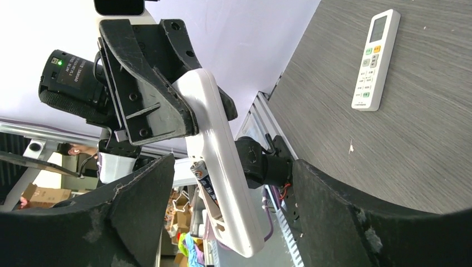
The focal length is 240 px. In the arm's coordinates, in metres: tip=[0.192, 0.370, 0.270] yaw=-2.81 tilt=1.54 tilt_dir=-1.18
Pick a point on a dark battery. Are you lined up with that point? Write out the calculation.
Dark battery: pixel (198, 169)
Going straight down, the gripper lands at: (232, 161)
Gap right in the picture: about -0.023 m
Gap up in the picture: about 0.001 m
Picture right, in the arm's axes = (cos(yaw), sin(yaw)) = (cos(-2.81), sin(-2.81)) = (-0.946, -0.326)
Picture up, in the arm's axes = (-sin(yaw), cos(yaw)) = (0.326, -0.946)
Move = gap right * picture right + gap up * picture up = -0.023 * (-0.946, -0.326) + 0.001 * (0.326, -0.946) = (0.022, 0.007) m
New position = tip + move = (0.192, 0.370) + (0.022, 0.007) = (0.214, 0.377) m
Length of the move = sqrt(0.022^2 + 0.007^2) = 0.023 m
Lined up (within 0.02 m)? 0.023 >= 0.02, so no
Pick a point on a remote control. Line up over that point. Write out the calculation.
Remote control: pixel (386, 20)
Going straight down, the gripper lands at: (232, 161)
Gap right in the picture: about 0.044 m
Gap up in the picture: about 0.267 m
Picture right, in the arm's axes = (cos(yaw), sin(yaw)) = (cos(-2.81), sin(-2.81)) = (-0.946, -0.326)
Picture up, in the arm's axes = (-sin(yaw), cos(yaw)) = (0.326, -0.946)
Move = gap right * picture right + gap up * picture up = 0.044 * (-0.946, -0.326) + 0.267 * (0.326, -0.946) = (0.045, -0.267) m
New position = tip + move = (0.192, 0.370) + (0.045, -0.267) = (0.237, 0.103) m
Length of the move = sqrt(0.045^2 + (-0.267)^2) = 0.271 m
Lined up already (within 0.02 m)? 0.271 >= 0.02, so no
